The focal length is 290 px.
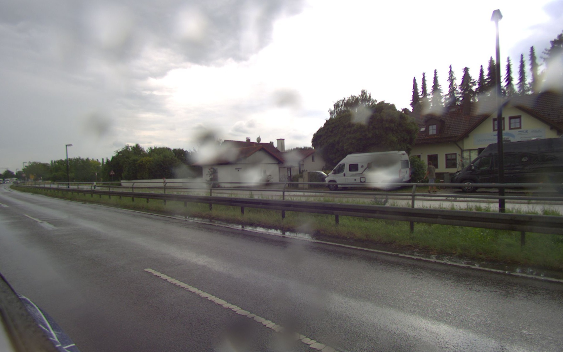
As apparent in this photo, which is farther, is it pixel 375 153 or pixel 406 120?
pixel 406 120

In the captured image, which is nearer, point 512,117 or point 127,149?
point 512,117

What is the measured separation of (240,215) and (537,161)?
14958 millimetres

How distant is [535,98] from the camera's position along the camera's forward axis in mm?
27517

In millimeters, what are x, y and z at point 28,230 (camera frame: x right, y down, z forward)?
(-7650, 1640, 8980)

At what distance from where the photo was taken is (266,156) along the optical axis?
1429 inches

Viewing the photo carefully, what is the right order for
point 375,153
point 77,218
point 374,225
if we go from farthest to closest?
1. point 375,153
2. point 77,218
3. point 374,225

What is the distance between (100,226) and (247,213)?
4966 millimetres

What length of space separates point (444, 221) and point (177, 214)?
982cm

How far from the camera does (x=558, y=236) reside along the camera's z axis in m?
5.61

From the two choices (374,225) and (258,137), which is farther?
(258,137)

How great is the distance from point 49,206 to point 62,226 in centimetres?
1030

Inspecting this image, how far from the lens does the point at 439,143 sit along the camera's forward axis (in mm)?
29245

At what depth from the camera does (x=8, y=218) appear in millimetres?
11929

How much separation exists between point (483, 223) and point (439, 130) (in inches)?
1093

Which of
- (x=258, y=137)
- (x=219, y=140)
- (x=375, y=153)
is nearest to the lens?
(x=375, y=153)

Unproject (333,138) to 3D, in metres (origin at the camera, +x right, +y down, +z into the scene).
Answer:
(4.85, -3.00, 24.99)

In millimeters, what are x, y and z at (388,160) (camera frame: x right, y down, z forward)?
(7281, -936, 19075)

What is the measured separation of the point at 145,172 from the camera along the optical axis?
41.1m

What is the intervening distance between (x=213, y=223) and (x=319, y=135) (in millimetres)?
17311

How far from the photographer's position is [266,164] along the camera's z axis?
36.3 meters

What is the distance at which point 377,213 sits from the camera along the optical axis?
694cm

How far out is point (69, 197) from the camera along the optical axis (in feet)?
81.3
